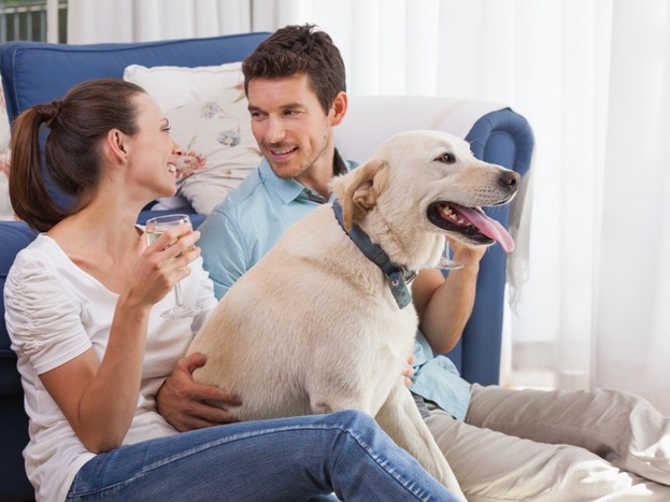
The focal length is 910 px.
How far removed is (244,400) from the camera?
1494mm

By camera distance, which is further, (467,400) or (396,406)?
(467,400)

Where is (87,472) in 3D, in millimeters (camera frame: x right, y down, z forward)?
(-369, 331, 1355)

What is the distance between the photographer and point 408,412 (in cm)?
156

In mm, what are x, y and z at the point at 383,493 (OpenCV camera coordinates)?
(66, 331, 1234)

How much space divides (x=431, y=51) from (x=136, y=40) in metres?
1.30

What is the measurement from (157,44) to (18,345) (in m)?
1.83

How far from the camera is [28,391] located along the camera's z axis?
1525 millimetres

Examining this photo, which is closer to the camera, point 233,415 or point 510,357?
point 233,415

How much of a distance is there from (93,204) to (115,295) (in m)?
0.18

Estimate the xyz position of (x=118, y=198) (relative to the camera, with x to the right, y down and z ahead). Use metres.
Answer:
(-0.39, -0.09, 1.63)

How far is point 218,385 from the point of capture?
151cm

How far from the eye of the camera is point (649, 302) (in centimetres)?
303

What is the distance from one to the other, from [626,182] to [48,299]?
7.14 feet

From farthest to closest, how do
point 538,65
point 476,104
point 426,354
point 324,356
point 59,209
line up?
point 538,65 > point 476,104 > point 426,354 > point 59,209 > point 324,356

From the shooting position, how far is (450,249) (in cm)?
226

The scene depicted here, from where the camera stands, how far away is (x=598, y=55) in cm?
313

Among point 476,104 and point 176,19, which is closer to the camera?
point 476,104

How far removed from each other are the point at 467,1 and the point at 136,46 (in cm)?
123

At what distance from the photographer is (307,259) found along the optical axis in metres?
1.49

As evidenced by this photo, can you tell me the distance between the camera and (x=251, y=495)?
1.31 metres

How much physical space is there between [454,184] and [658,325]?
1.83 meters

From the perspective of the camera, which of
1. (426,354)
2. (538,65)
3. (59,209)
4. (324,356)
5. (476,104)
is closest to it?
(324,356)
